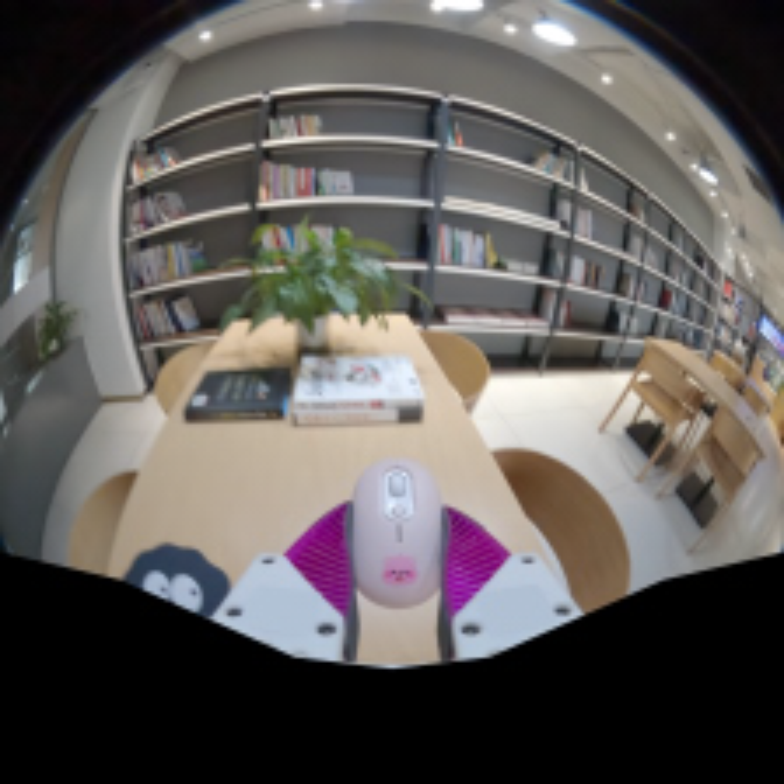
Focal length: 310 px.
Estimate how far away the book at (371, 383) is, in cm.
67.5
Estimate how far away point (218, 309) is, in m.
2.02
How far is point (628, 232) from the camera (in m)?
2.03
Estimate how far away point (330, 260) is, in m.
0.70
